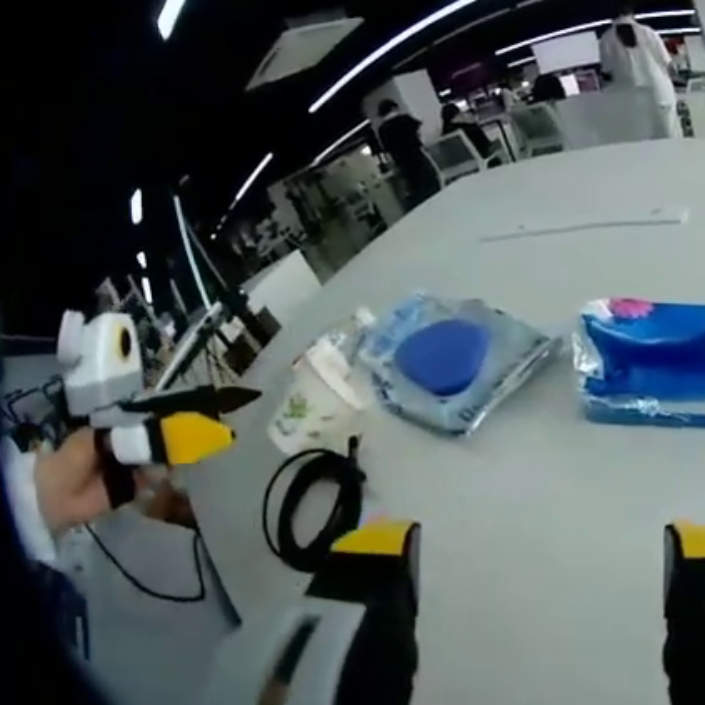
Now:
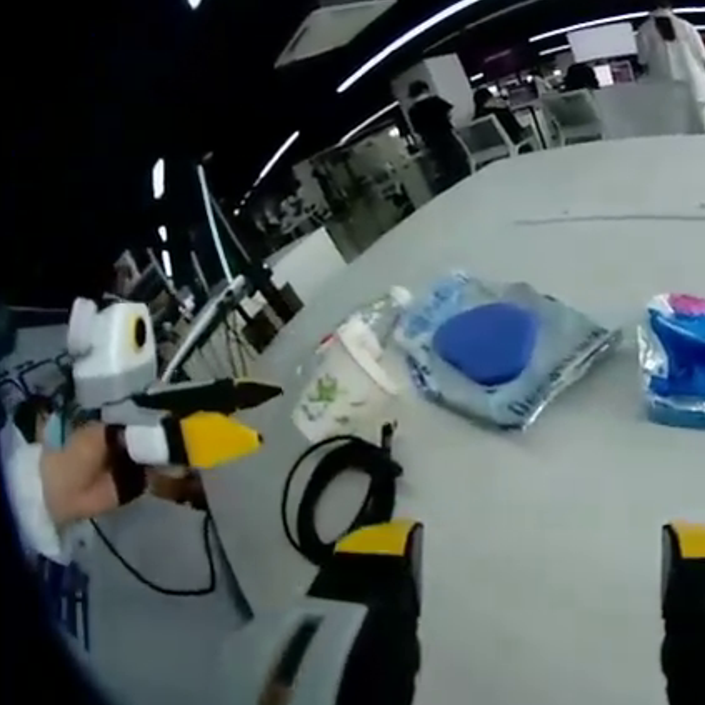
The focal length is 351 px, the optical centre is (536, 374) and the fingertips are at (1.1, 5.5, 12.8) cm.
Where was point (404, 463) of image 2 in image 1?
[368, 471]
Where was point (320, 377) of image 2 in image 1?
[292, 396]
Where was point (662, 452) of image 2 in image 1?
[601, 450]
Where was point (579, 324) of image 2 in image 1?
[524, 334]
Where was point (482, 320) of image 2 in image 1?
[438, 336]
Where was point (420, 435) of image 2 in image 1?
[383, 446]
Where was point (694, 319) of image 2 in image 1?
[632, 321]
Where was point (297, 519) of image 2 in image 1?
[277, 527]
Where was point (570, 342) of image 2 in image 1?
[516, 351]
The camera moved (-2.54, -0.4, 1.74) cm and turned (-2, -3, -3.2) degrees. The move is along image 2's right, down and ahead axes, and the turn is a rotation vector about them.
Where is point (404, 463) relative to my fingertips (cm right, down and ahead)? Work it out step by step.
Match in image 1: (368, 471)
Lens distortion: too large to triangulate
Depth ≈ 23.7 cm
Right of the camera ≈ -9.6 cm
Down from the camera ≈ 6.5 cm
Offset = (right, down, depth) - fingertips = (-9.6, 6.5, 23.7) - (1.1, 5.5, 12.8) = (-10.7, 1.0, 10.9) cm
Is that point where the fingertips would close? no
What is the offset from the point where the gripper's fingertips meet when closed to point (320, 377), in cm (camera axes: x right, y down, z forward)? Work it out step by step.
Match in image 1: (292, 396)
Lens distortion: too large to triangulate
Depth ≈ 24.4 cm
Right of the camera ≈ -17.3 cm
Down from the camera ≈ 0.2 cm
Offset = (right, down, depth) - fingertips = (-17.3, 0.2, 24.4) - (1.1, 5.5, 12.8) = (-18.4, -5.3, 11.6) cm
Is that point where the fingertips would close? no
